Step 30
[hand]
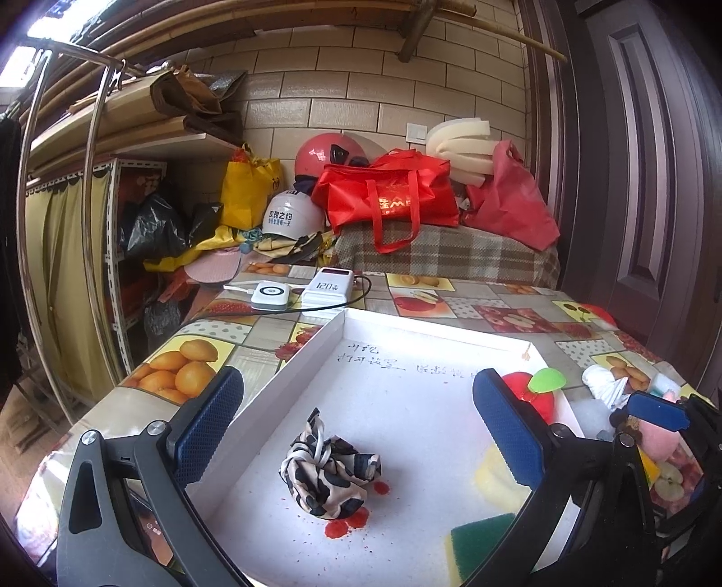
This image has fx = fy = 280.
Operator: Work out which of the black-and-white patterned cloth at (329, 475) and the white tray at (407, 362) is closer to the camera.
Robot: The black-and-white patterned cloth.
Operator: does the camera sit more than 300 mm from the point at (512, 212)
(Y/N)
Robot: Y.
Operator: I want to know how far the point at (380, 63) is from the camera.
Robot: 853 mm.
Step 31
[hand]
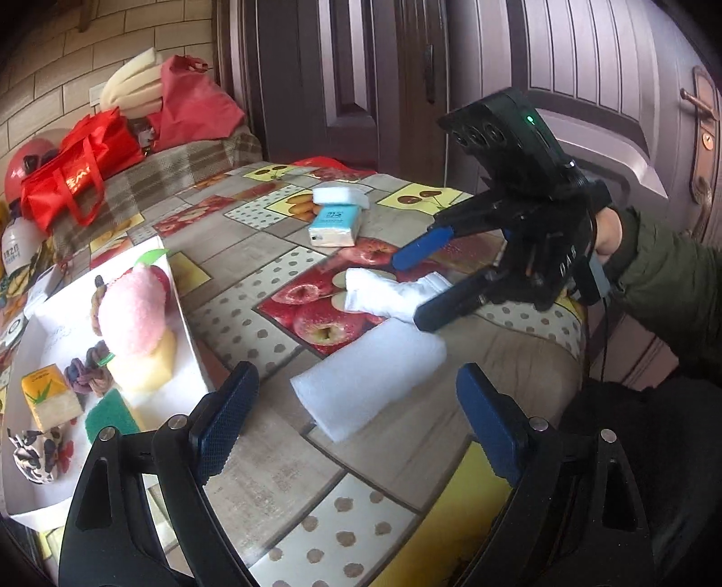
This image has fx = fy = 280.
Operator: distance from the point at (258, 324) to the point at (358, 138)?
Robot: 788 mm.
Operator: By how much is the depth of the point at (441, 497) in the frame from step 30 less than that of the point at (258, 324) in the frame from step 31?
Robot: 90 mm.
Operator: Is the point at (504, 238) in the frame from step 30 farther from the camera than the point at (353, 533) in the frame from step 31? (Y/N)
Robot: Y.
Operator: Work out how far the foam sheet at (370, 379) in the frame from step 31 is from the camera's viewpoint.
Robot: 156 mm.
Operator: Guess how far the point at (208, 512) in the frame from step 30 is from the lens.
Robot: 111 mm.
